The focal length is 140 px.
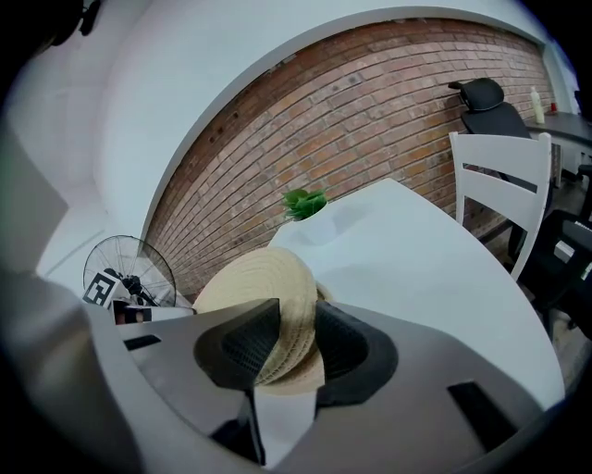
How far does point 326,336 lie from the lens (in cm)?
8.6

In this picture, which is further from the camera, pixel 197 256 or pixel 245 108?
pixel 197 256

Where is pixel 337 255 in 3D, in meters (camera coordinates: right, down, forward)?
(0.097, 0.049, 0.328)

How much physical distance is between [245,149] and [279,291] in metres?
0.743

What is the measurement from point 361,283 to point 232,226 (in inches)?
34.23

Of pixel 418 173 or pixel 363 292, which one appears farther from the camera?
pixel 418 173

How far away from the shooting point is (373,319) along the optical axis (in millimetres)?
69

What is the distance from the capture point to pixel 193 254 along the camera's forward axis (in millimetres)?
1172

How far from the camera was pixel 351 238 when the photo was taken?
1.144 ft

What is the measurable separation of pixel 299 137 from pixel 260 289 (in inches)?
25.52

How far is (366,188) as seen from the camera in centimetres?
56.3

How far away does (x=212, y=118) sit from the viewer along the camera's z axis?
521 mm

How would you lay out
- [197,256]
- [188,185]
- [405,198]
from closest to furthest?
[405,198] → [188,185] → [197,256]

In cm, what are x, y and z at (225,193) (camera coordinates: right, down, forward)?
(-43.4, -25.4, 77.7)

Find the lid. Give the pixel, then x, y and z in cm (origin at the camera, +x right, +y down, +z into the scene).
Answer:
(249, 282), at (-5.6, 5.7, 15.6)

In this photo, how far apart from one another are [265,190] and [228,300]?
25.54 inches

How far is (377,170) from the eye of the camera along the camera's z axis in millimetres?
554

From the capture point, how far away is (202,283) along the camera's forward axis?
56.31 inches
